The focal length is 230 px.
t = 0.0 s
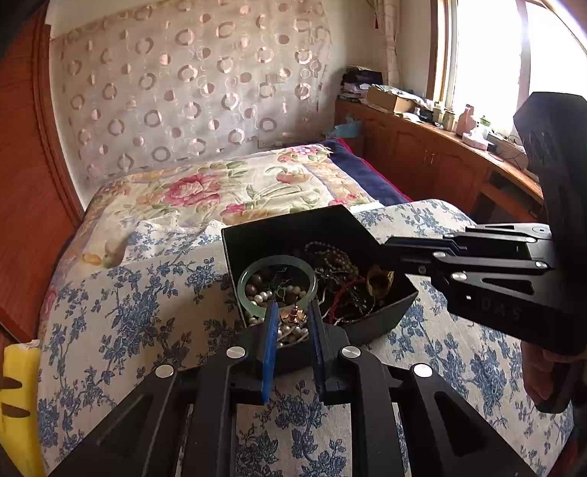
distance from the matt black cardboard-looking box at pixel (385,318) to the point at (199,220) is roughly 77.3 cm
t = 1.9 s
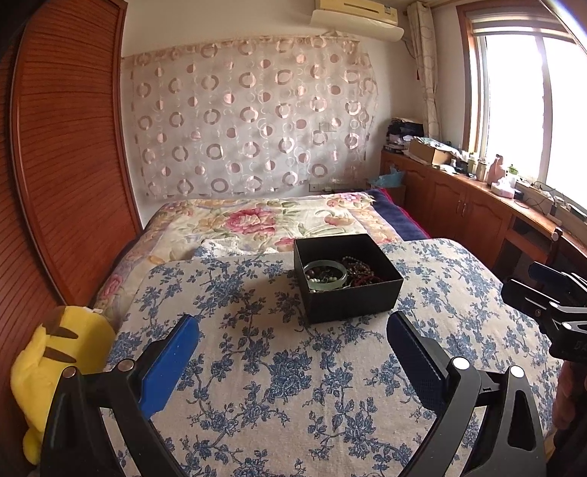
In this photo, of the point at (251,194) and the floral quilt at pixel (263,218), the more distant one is the point at (251,194).
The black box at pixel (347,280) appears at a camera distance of 34.5 cm.
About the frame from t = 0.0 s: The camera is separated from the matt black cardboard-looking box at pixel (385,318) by 15.9 cm.
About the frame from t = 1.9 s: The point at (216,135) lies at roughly 184.3 cm from the camera.
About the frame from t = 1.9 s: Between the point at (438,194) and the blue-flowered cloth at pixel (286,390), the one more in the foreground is the blue-flowered cloth at pixel (286,390).
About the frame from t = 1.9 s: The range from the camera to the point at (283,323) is 29.5 cm.
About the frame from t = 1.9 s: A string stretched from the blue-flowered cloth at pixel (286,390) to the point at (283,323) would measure 9.8 cm.
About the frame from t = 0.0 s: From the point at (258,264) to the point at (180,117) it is 186.0 cm.
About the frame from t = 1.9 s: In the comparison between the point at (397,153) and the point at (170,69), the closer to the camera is the point at (170,69).
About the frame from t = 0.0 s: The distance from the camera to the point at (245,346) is 8.3 cm.
